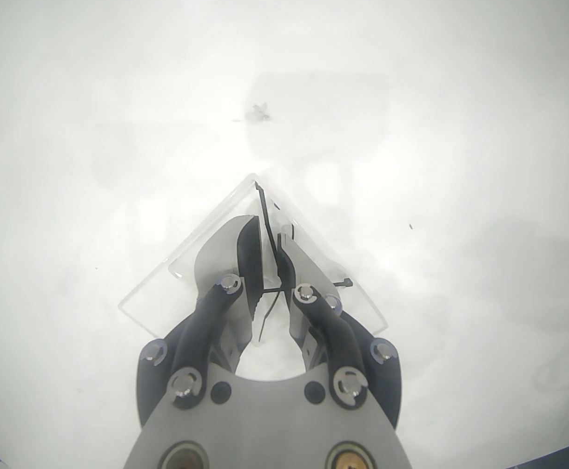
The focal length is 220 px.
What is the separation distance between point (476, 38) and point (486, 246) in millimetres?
116

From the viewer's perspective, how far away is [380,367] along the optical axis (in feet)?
0.233

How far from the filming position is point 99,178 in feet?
0.415

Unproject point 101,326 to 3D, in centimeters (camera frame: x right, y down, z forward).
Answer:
(-14.3, 7.2, 15.9)

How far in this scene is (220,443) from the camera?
0.045 meters

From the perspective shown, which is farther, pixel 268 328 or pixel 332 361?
pixel 268 328

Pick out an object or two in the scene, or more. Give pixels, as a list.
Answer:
- small clear plate [189, 262]
- black zip tie [262, 203]

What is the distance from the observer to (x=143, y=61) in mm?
109

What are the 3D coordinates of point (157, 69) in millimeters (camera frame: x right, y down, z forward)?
(-67, -87, 110)

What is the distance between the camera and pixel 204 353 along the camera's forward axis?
6.4cm

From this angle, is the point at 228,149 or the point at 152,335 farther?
the point at 152,335

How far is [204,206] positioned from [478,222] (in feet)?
0.545

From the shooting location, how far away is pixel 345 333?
0.252 feet

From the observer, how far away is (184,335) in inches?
2.67

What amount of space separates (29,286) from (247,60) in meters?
0.224

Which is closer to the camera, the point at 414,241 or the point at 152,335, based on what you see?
the point at 414,241

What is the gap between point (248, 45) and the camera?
108mm

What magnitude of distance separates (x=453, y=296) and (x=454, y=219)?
2.14 inches
